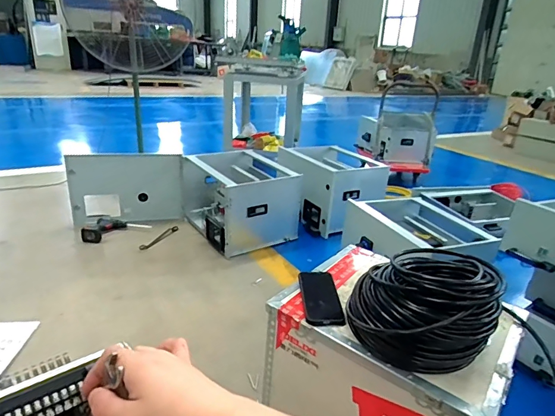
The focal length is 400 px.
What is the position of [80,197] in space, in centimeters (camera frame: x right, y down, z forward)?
(-104.1, -5.8, 215.0)

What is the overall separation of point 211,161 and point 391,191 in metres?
1.139

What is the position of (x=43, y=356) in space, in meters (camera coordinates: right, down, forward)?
(-0.738, 0.469, 1.287)

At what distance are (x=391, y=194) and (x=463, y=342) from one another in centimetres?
190.4

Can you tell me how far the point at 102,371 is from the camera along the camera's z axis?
0.393 metres

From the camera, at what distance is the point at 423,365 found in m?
0.680

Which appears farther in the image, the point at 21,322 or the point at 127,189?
the point at 127,189

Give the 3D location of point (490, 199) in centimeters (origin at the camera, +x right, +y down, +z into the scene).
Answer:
(131.5, -4.9, 241.9)

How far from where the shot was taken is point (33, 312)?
149.2 centimetres

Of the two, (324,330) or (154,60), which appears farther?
(154,60)

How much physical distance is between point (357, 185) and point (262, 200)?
0.583 m

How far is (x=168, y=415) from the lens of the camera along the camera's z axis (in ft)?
1.122

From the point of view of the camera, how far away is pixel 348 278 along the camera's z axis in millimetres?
940

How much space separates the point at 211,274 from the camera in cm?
191.4

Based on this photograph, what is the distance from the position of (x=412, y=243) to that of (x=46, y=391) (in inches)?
54.38

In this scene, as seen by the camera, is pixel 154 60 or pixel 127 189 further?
pixel 154 60

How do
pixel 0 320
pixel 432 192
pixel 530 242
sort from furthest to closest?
pixel 432 192 → pixel 0 320 → pixel 530 242

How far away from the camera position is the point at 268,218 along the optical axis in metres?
2.009

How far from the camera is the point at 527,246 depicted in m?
1.329

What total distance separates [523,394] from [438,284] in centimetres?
97.5

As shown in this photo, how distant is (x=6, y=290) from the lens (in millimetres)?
1598

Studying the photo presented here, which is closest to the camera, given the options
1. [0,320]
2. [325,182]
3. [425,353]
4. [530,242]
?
[425,353]

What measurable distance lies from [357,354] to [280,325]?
176mm
